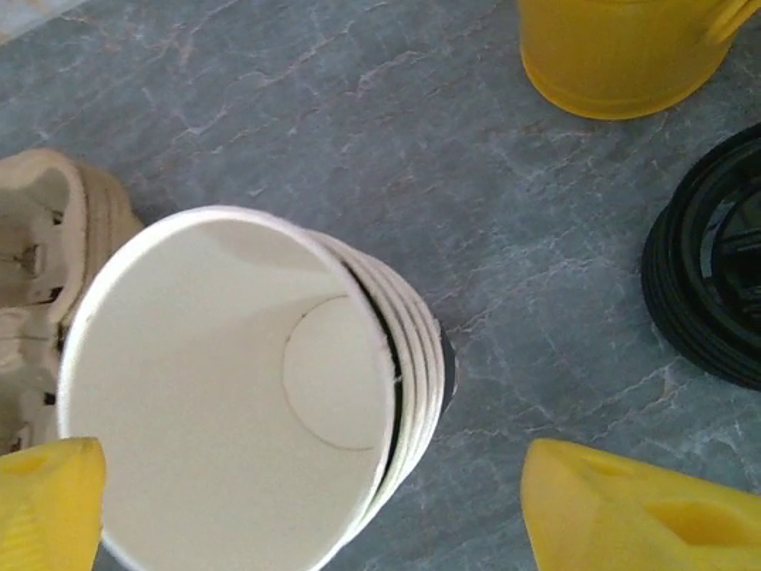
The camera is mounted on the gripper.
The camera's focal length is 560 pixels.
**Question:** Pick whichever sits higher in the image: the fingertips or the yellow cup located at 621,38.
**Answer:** The yellow cup located at 621,38.

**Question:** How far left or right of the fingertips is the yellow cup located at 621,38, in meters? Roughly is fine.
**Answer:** Right by 0.11 m.

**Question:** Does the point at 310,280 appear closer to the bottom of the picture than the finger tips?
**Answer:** No.

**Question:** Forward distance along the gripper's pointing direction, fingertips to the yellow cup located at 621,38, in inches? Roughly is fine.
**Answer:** 6 in.

